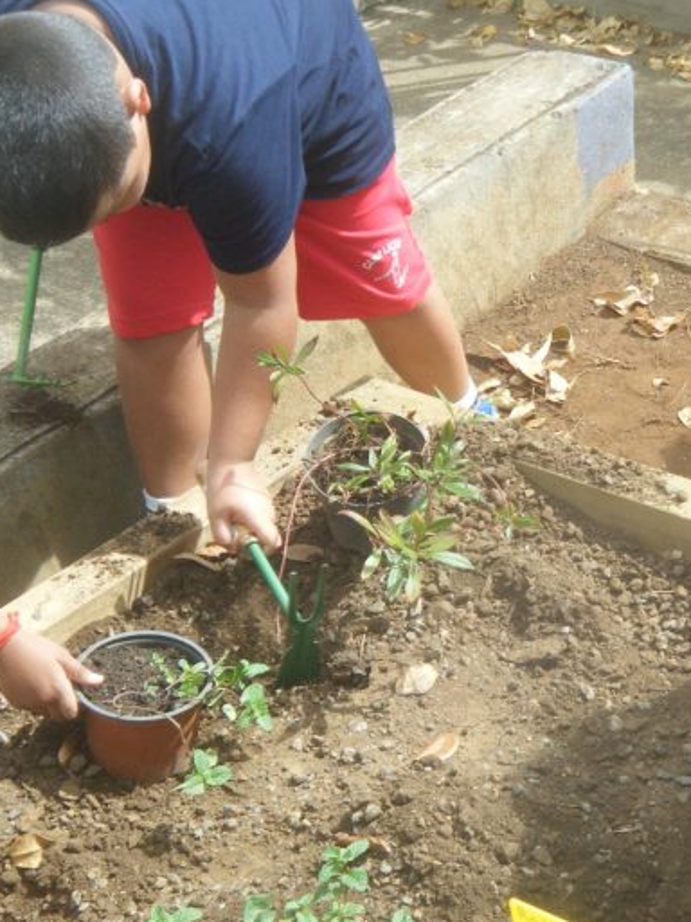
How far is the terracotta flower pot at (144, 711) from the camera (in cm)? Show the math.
Edge pixels: (145, 630), (145, 785)
Actual size across the view ≈ 25.0 cm
Size in pixels = 785 - 630 = 155 px
Focal length ≈ 1640 px
Depth = focal length * actual size / size in pixels = 1640 * 25.0 / 155 = 264.5 cm
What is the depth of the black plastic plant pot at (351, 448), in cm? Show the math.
Edge pixels: (362, 411), (362, 556)
Actual size across the view ≈ 26.4 cm
Size in pixels = 556 - 411 = 145 px
Depth = focal length * actual size / size in pixels = 1640 * 26.4 / 145 = 298.6 cm
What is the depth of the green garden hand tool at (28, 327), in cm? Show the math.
Edge pixels: (32, 249), (34, 387)
Actual size across the view ≈ 28.4 cm
Size in pixels = sqrt((34 - 32)^2 + (387 - 249)^2) = 138 px
Depth = focal length * actual size / size in pixels = 1640 * 28.4 / 138 = 337.5 cm
